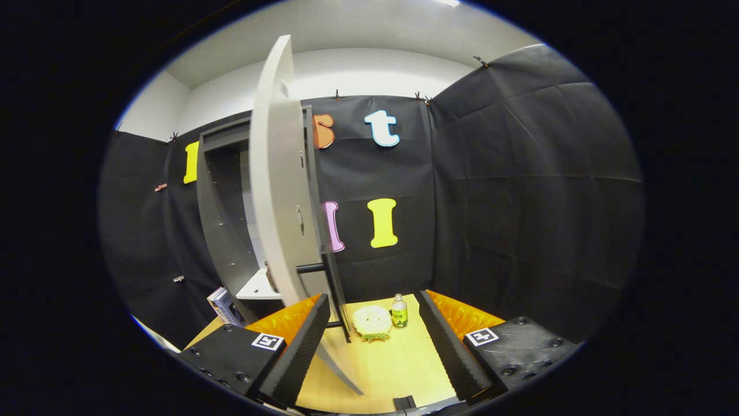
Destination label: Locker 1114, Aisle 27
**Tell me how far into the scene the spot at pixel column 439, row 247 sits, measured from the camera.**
41.2 inches

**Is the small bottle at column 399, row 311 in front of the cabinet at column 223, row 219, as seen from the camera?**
nope

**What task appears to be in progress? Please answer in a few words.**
Possibly opening or closing a cabinet door.

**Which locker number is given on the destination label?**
The destination label gives locker number 1114.

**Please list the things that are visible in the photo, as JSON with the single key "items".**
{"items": ["cabinet with an open door", "bottle", "pale yellow rounded object", "colourful letter-shaped decorations", "black curtains", "wooden surface", "two gripper fingers with black-and-white markers"]}

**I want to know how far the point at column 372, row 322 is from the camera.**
27.3 inches

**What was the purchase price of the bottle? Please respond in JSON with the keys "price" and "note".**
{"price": null, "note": "The price cannot be determined from the photo."}

